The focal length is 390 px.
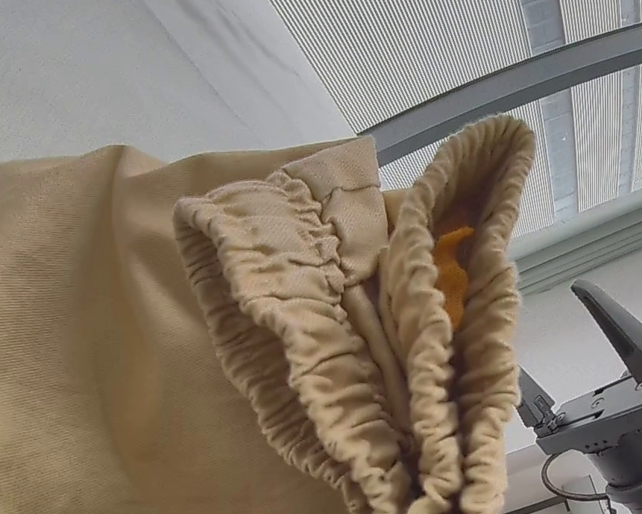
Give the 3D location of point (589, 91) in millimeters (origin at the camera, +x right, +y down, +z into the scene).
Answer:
(966, -674, 1193)

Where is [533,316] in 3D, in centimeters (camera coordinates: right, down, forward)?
(108.9, 29.2, 177.4)

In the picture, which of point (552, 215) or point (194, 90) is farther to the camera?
point (552, 215)

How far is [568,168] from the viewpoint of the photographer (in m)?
1.455

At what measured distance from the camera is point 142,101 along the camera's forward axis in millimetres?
324

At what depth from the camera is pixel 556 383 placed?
158.5 centimetres

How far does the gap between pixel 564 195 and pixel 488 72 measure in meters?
0.693

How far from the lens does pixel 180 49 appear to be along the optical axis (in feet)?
1.352

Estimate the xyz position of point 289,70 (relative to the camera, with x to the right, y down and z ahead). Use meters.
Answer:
(-0.075, -0.380, 0.779)

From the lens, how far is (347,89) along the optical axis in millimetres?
1289

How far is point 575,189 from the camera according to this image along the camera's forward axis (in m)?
1.541

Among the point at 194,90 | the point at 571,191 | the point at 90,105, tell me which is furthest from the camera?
the point at 571,191

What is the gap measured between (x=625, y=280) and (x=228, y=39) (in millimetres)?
2080

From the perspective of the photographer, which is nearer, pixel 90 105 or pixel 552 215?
pixel 90 105

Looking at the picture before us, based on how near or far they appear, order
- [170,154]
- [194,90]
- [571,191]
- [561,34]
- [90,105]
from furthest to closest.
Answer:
1. [571,191]
2. [561,34]
3. [194,90]
4. [170,154]
5. [90,105]

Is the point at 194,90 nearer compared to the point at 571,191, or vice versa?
the point at 194,90

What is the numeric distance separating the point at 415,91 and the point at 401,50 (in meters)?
0.166

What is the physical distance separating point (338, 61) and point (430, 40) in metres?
0.308

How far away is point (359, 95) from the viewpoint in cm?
130.8

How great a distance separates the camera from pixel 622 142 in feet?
4.429

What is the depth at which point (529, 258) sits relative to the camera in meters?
1.664

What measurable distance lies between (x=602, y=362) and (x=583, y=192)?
2.824ft

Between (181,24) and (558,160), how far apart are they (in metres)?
1.512
